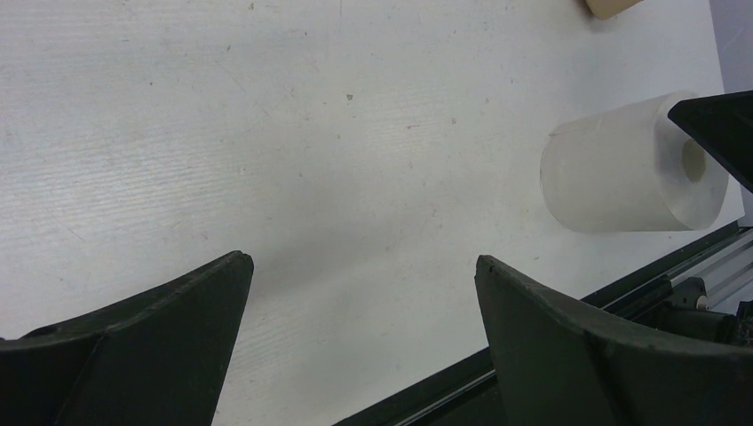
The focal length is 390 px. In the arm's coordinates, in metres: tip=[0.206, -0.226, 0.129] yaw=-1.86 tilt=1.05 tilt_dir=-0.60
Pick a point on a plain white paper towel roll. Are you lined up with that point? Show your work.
Plain white paper towel roll: pixel (634, 179)
Spot straight below the gripper: (285, 256)
Gap right in the image: about 0.238 m
Gap up in the image: about 0.058 m
Image right, in the arm's axes = (cos(yaw), sin(yaw)) = (cos(-1.86), sin(-1.86)) = (-0.285, -0.958)
Image up, in the arm's axes = (-sin(yaw), cos(yaw)) = (0.958, -0.285)
Move = gap right * image right + gap up * image up = 0.238 * (-0.285, -0.958) + 0.058 * (0.958, -0.285) = (-0.012, -0.245) m
Goal = tip + move = (0.206, -0.226) + (-0.012, -0.245) = (0.194, -0.471) m
Length of the move = sqrt((-0.012)^2 + (-0.245)^2) = 0.245 m
Lined up (within 0.02 m)? 0.245 >= 0.02, so no
